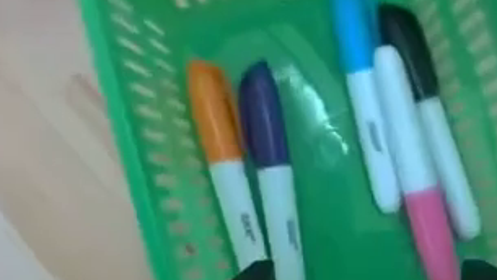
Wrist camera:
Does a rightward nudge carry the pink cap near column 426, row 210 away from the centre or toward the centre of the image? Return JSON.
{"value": "away from the centre"}
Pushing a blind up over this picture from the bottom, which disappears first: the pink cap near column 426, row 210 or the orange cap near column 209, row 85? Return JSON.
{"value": "the pink cap"}
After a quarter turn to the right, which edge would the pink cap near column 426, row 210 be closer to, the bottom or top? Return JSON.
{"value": "bottom"}
